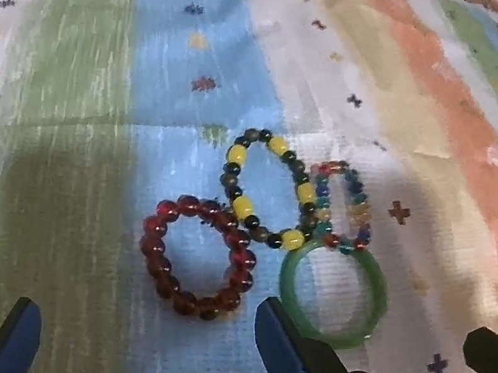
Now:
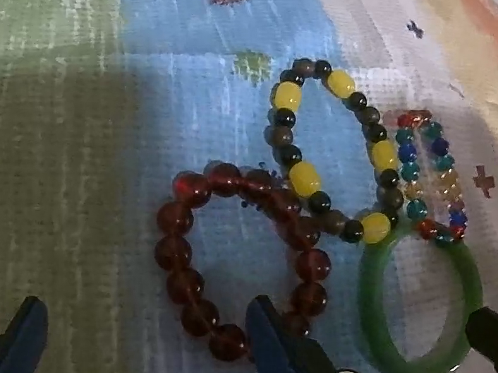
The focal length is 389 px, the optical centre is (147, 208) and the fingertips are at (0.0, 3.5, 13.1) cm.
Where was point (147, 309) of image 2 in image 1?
[135, 281]
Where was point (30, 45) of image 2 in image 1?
[68, 114]
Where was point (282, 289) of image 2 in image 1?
[226, 275]
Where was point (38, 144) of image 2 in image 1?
[73, 179]
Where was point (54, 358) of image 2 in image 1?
[73, 306]
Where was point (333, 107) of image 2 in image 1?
[271, 161]
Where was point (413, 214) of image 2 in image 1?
[322, 231]
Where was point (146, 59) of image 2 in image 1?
[144, 129]
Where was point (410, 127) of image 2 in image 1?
[328, 174]
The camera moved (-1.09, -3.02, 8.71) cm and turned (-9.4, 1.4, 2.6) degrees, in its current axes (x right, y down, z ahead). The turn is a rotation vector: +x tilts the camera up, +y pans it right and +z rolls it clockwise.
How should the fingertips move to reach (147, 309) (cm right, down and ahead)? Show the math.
Same point in image 1: (135, 281)
Lens distortion: small
Corrected for the turn = (135, 281) rotated by (9.4, -1.4, -2.6) degrees = (128, 217)
Disparity in y = 217 - 309 = -92 px
Pixels from centre = 217 - 208 = 9 px
Depth = (focal length * move down - pixels from centre * move ahead) / disparity = (389 * (-3.02) - 9 * 8.71) / (-92) = (-1174.78 - 78.39) / (-92) = -1253.17 / (-92) = 13.6 cm
Right of the camera = (x - centre x) * depth / focal length = (147 - 147) * 13.6 / 389 = 0.0 cm
Down from the camera = (y - centre y) * depth / focal length = (309 - 208) * 13.6 / 389 = 3.5 cm
Offset = (right, down, depth) - fingertips = (0.0, 3.5, 13.6) - (0.0, 3.5, 13.1) = (0.0, 0.0, 0.5) cm
Is that point where the fingertips would close? yes
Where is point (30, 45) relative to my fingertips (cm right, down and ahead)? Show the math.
Same point in image 1: (68, 114)
Lens distortion: too large to triangulate
Estimated depth: about 16.8 cm
Right of the camera: about -5.6 cm
Down from the camera: about -7.8 cm
Offset = (right, down, depth) - fingertips = (-5.6, -7.8, 16.8) - (0.0, 3.5, 13.1) = (-5.6, -11.3, 3.7) cm
Is that point where the fingertips would close? no
